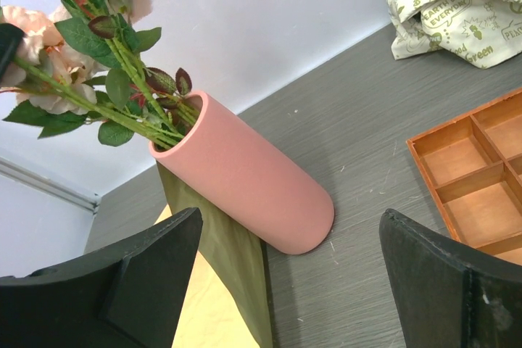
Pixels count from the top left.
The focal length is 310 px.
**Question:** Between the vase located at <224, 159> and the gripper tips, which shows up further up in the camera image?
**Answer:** The vase located at <224, 159> is further up in the camera image.

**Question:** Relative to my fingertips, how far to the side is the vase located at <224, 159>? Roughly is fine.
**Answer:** 0.07m to the left, more or less.

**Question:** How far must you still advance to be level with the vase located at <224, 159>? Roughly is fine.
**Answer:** The vase located at <224, 159>: 0.14m.

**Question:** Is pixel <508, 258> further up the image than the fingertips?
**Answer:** No.

